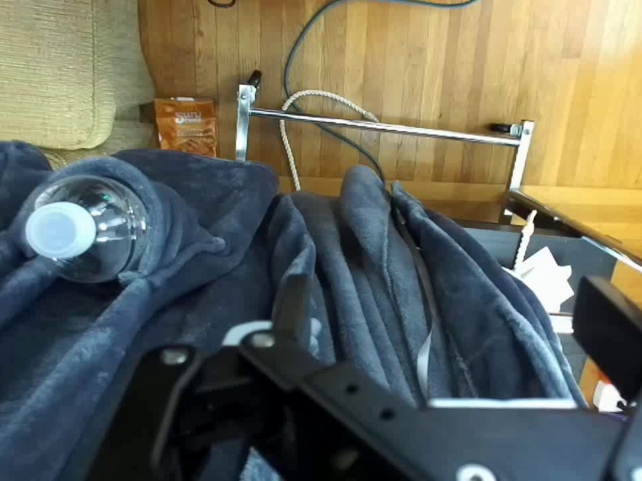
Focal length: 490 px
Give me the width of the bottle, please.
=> roughly 66 mm
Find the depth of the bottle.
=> roughly 252 mm
